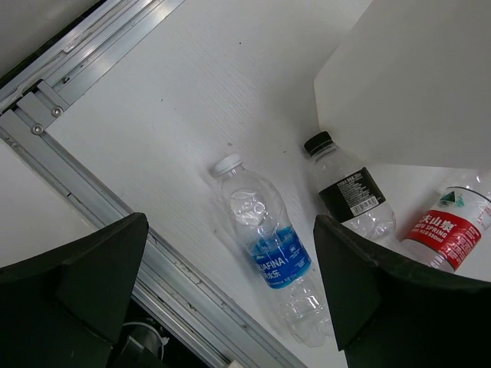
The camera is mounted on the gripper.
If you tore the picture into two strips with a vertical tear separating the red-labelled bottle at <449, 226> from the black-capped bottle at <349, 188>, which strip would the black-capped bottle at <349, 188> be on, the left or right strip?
left
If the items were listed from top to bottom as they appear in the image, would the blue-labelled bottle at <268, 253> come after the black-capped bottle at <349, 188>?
yes
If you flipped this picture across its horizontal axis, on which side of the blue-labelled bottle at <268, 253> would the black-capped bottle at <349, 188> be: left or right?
right
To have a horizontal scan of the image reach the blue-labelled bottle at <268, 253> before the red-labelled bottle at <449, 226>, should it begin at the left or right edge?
left
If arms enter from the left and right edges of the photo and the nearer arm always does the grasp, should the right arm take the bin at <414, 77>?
yes
